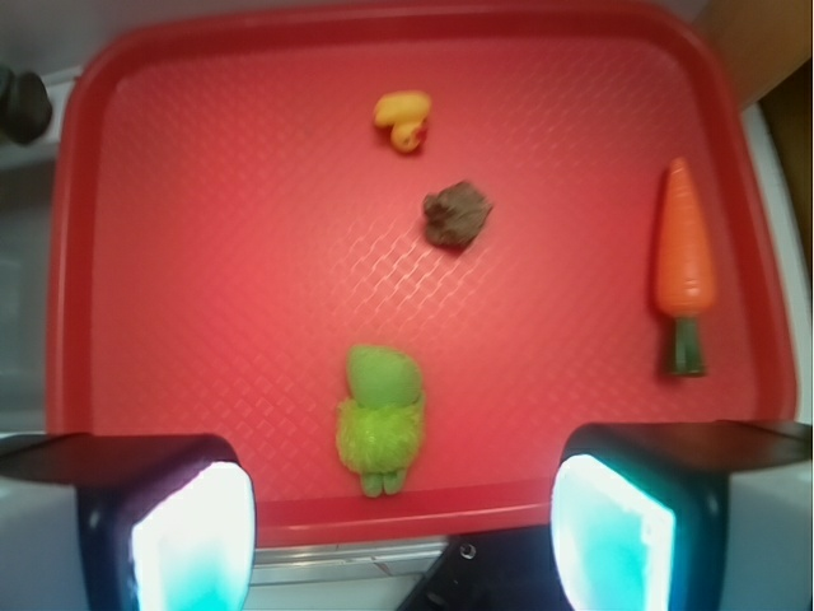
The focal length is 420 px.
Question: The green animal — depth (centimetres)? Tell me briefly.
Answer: Looks like 19.2 centimetres.

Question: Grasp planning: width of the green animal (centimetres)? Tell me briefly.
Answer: Around 4.0 centimetres across.

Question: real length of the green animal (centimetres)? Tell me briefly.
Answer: Maybe 7.6 centimetres.

